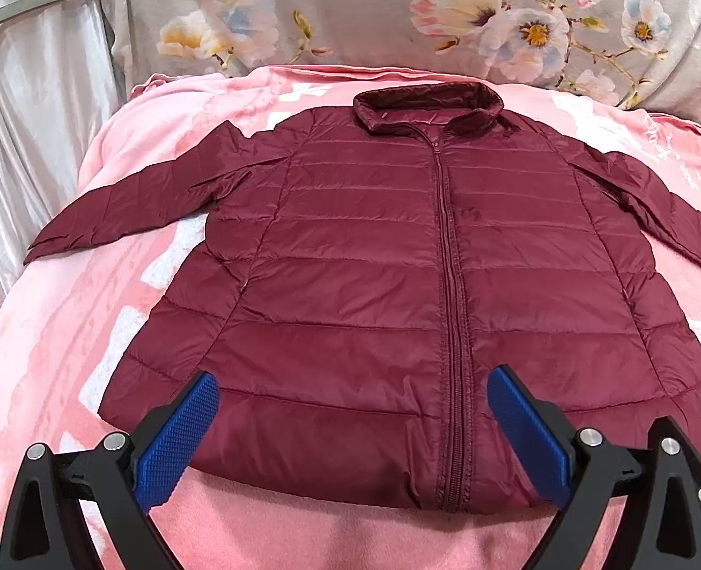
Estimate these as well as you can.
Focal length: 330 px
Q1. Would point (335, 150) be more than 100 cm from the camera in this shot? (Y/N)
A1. N

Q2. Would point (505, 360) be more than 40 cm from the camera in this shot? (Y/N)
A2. N

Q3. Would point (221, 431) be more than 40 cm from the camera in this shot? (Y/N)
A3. N

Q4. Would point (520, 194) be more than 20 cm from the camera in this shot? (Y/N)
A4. Y

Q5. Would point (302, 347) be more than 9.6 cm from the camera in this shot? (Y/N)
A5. Y

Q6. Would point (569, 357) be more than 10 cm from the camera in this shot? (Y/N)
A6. Y

